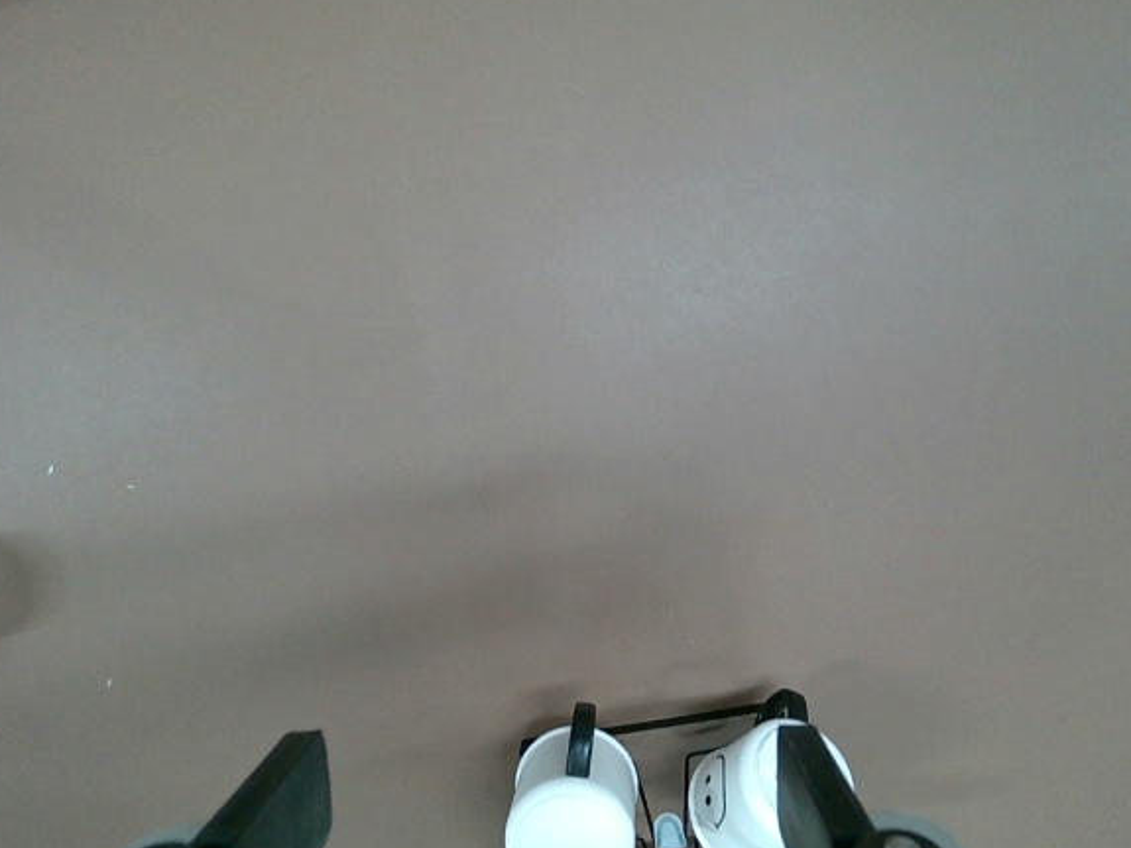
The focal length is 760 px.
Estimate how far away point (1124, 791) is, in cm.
64.9
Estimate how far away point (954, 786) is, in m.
0.648
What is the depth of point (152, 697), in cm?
63.8
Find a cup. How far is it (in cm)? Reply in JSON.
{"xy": [571, 819], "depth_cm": 50.4}
